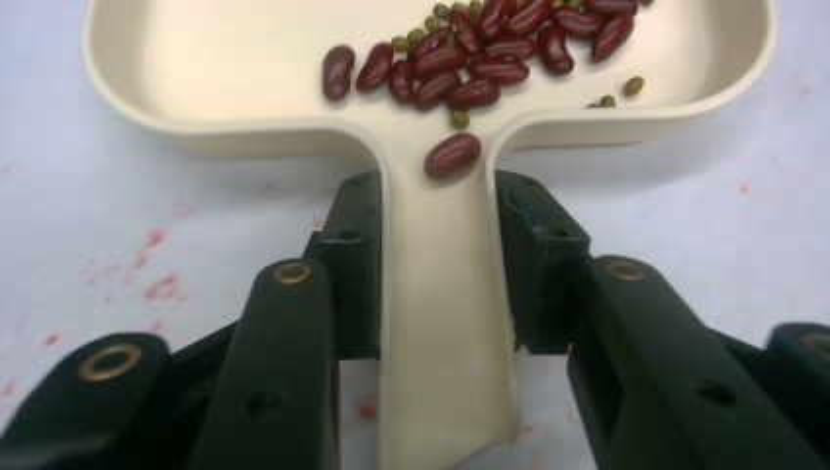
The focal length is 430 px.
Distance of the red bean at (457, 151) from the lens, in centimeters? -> 10.3 centimeters
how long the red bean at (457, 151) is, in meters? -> 0.015 meters
